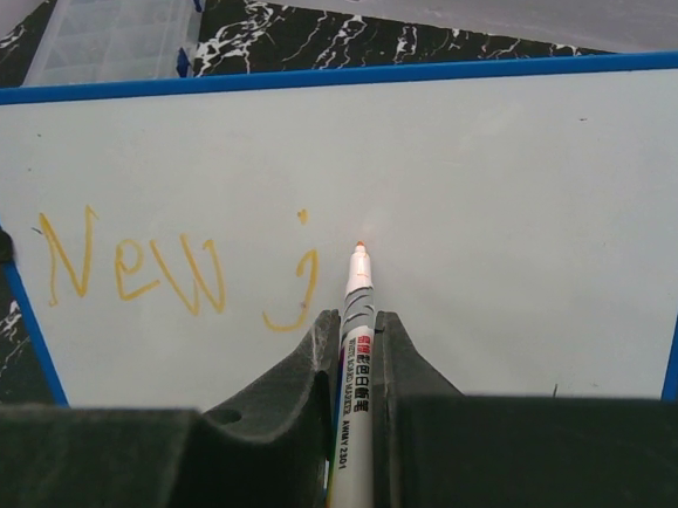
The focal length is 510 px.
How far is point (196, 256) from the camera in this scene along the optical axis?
220 mm

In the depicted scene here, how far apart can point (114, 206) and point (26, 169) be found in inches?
1.41

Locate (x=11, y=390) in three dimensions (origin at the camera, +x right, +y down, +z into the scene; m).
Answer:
(-0.218, 0.092, 0.357)

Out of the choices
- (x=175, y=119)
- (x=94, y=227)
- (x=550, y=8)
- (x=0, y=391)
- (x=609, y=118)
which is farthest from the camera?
(x=550, y=8)

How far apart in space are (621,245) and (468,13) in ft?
1.24

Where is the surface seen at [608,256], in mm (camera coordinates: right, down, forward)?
(109, 1, 195)

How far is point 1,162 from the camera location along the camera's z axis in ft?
0.70

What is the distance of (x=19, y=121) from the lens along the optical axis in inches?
8.10

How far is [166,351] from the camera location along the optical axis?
239 mm

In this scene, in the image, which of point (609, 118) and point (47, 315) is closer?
point (609, 118)

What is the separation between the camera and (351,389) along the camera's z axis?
10.6 cm

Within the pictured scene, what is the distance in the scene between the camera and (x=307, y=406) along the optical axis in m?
0.08

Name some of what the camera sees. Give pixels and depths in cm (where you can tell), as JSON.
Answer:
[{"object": "clear compartment box", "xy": [123, 26]}, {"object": "whiteboard", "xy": [522, 177], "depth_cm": 18.9}, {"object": "white marker", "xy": [357, 285], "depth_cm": 17.5}]

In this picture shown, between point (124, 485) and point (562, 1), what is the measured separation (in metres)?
0.52

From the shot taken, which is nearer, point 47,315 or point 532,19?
point 47,315

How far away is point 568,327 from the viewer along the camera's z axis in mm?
209

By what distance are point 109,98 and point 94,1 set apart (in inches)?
16.70

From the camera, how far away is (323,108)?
0.624ft
